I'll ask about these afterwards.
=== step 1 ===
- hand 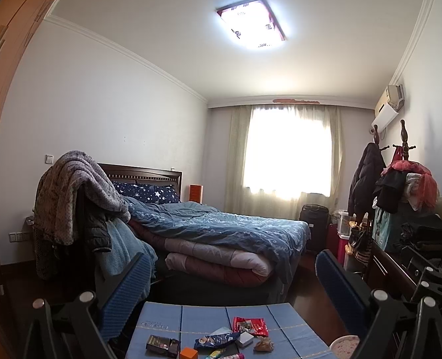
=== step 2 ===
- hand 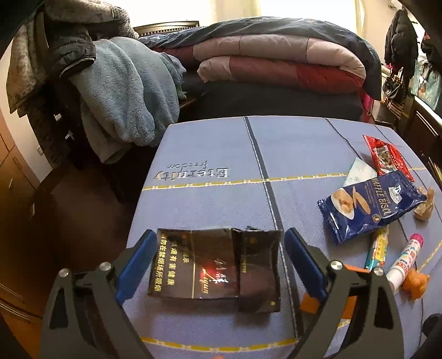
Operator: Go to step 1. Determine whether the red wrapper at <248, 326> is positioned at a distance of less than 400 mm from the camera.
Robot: No
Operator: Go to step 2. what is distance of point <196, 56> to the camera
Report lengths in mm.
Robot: 506 mm
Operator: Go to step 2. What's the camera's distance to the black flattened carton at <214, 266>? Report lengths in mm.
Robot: 100 mm
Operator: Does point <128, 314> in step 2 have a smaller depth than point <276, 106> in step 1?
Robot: Yes
